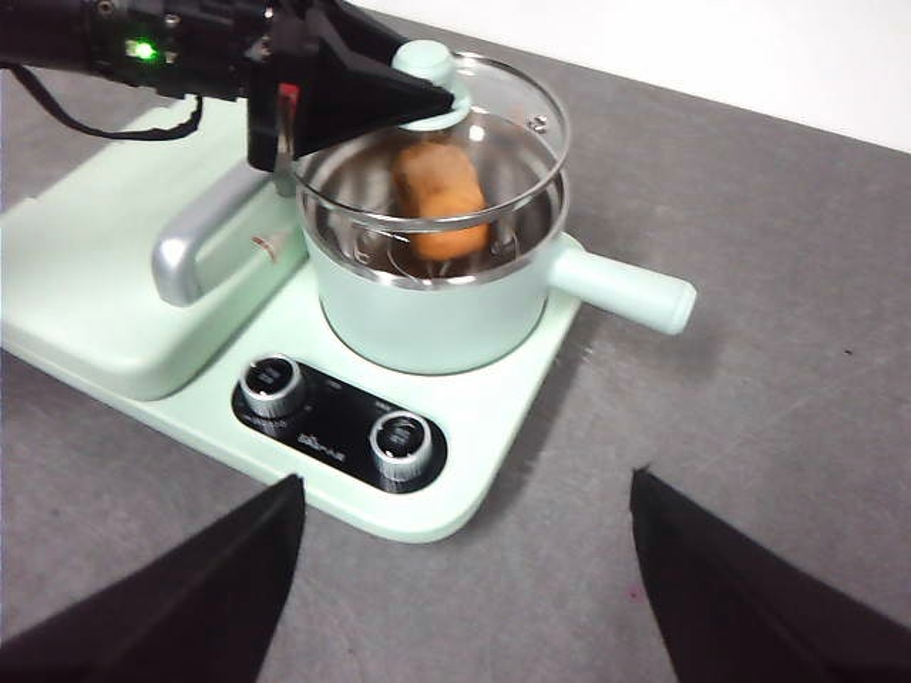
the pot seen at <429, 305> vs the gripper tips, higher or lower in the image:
higher
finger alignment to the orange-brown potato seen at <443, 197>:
left 1.4 cm, up 1.6 cm
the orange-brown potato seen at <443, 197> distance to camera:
36.5 cm
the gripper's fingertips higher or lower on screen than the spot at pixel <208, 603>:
higher
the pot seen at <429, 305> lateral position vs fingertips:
left 2.0 cm
